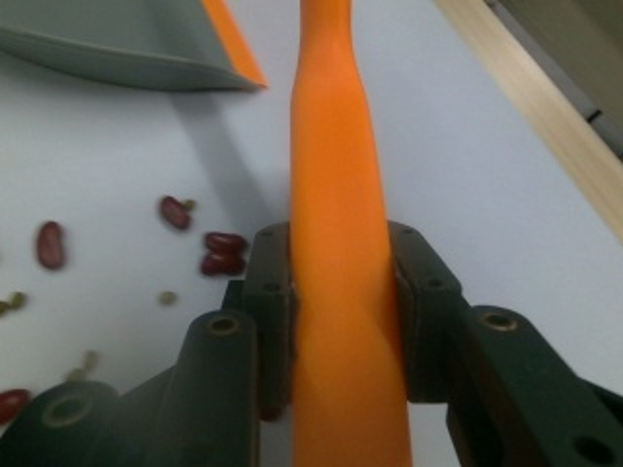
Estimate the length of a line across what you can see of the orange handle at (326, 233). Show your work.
Actual span ≈ 2.0 cm
Endpoints: (290, 234), (386, 232)
Span in the image = √((386 − 290)² + (234 − 232)²) = 96 px
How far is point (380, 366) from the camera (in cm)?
7.7
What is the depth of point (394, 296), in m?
0.08
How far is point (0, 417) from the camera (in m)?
0.11
